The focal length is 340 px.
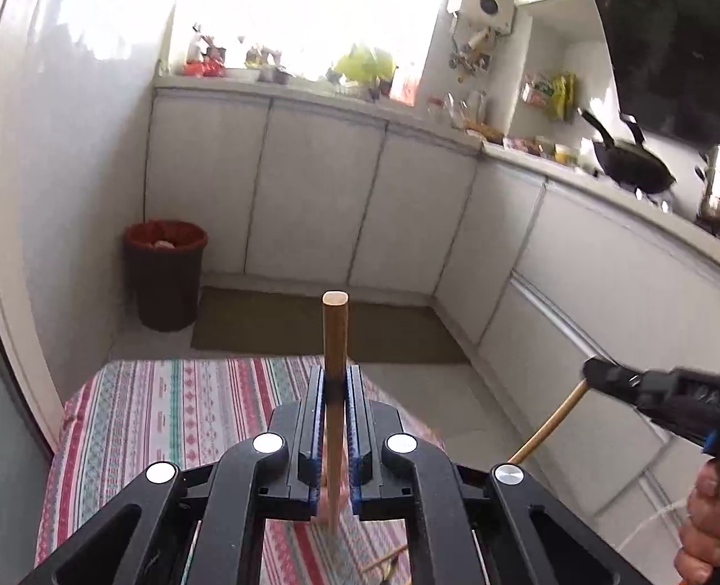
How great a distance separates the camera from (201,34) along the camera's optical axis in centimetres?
110.2

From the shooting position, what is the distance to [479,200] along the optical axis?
1.201 meters

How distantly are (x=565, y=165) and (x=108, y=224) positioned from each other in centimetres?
165.5

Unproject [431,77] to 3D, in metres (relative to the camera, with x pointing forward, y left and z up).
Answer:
(1.477, -0.377, 1.082)

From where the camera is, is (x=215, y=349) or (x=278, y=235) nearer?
(x=215, y=349)

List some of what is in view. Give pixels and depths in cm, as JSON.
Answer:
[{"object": "striped tablecloth", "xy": [181, 407], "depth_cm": 45.6}]

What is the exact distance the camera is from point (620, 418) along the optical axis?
1.922ft

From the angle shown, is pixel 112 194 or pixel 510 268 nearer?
pixel 112 194

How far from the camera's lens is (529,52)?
3.964 ft

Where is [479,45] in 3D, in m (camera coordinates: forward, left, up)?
(1.358, -0.639, 1.262)

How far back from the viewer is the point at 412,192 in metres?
1.212

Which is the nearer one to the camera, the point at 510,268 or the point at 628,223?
the point at 628,223

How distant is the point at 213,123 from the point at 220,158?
119 mm

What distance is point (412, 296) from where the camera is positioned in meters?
1.453

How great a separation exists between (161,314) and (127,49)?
2.520 feet

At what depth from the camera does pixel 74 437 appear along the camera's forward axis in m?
0.327

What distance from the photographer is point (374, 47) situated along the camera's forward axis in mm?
1144
